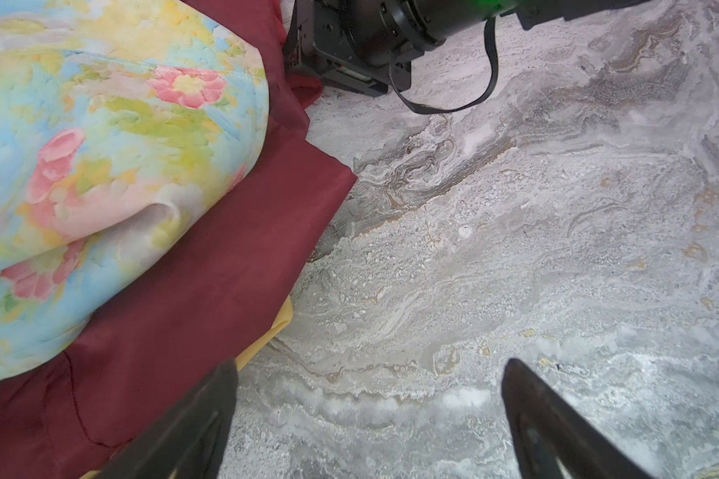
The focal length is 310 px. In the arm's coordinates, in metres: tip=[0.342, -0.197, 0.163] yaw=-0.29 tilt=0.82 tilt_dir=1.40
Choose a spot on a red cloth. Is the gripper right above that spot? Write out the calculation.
Red cloth: pixel (37, 425)
Where the gripper would land: (391, 343)
Gap right in the image ≈ -0.207 m
Gap up in the image ≈ -0.038 m
Image right, in the arm's axes = (cos(yaw), sin(yaw)) = (cos(-0.29), sin(-0.29)) = (0.958, -0.286)
Image up, in the arm's axes = (-sin(yaw), cos(yaw)) = (0.286, 0.958)
Move = gap right · image right + gap up · image up = -0.207 · (0.958, -0.286) + (-0.038) · (0.286, 0.958) = (-0.209, 0.023) m
New position = tip + move = (0.342, -0.197) + (-0.209, 0.023) = (0.133, -0.174) m
Distance to move = √((-0.209)² + 0.023²) = 0.210 m
Lined up (within 0.02 m)? 0.210 ≥ 0.02, so no
